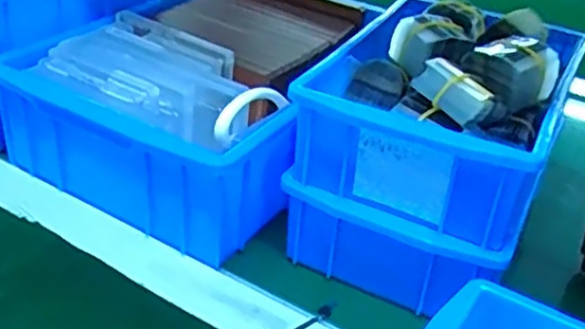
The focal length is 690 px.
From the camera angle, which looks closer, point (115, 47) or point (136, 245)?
point (136, 245)

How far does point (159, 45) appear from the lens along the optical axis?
1.658 ft

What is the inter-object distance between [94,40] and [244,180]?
7.18 inches

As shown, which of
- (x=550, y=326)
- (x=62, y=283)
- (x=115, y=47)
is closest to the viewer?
(x=550, y=326)

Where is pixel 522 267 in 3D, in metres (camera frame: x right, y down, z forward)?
(0.177, 0.080, 0.547)

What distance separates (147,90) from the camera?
1.483 feet

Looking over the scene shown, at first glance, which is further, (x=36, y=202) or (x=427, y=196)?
(x=36, y=202)

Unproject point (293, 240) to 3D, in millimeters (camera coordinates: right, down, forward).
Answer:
(1, 47, 429)

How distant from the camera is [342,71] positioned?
416 millimetres

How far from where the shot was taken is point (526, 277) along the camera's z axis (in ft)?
1.798

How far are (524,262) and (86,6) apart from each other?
1.295 ft

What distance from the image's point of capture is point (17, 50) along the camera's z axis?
0.470 m

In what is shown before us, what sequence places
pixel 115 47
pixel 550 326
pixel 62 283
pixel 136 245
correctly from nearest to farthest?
pixel 550 326 → pixel 62 283 → pixel 136 245 → pixel 115 47

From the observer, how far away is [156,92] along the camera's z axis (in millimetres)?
456

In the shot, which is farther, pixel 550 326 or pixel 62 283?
pixel 62 283

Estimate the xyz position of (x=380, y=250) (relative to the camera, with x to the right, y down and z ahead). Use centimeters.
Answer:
(5.0, 4.9, 40.2)

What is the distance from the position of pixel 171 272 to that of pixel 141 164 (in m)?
0.069

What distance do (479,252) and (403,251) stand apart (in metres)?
0.046

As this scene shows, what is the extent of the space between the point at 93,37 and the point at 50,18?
0.037 metres

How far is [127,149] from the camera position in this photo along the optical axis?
1.316ft

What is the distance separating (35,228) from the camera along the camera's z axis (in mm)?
432

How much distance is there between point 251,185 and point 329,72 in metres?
0.082

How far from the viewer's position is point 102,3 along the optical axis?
549mm
